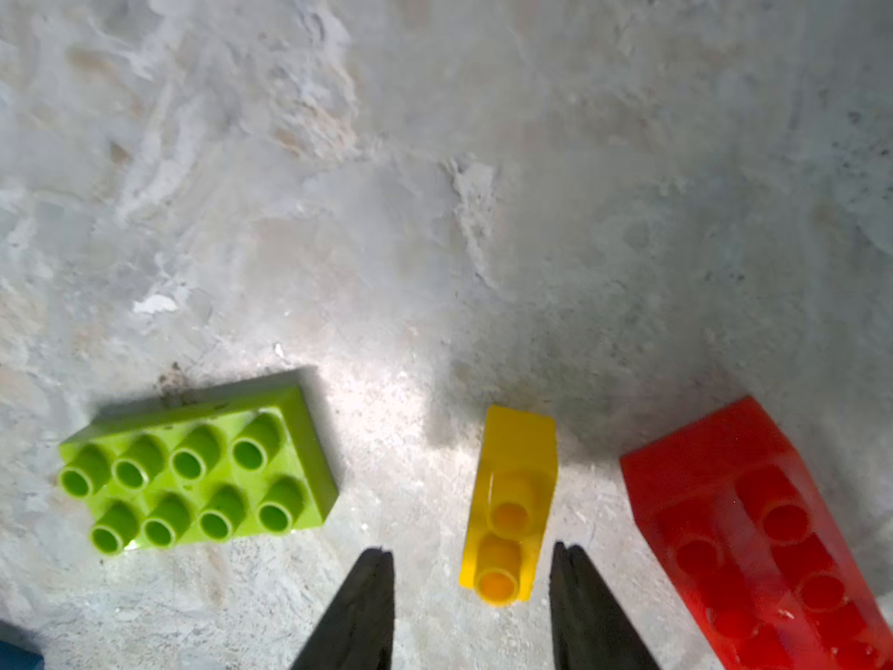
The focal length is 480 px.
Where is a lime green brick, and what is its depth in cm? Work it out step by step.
Location: (206, 473)
Edges: (183, 408), (208, 541)
Apparent span = √((208 - 183)² + (541 - 408)²) = 135 px
Actual span ≈ 3.1 cm
Depth = focal length × actual span / apparent span = 480 × 3.1 / 135 = 11.0 cm
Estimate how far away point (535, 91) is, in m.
0.089
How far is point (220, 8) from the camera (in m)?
0.092
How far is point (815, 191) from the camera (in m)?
0.088
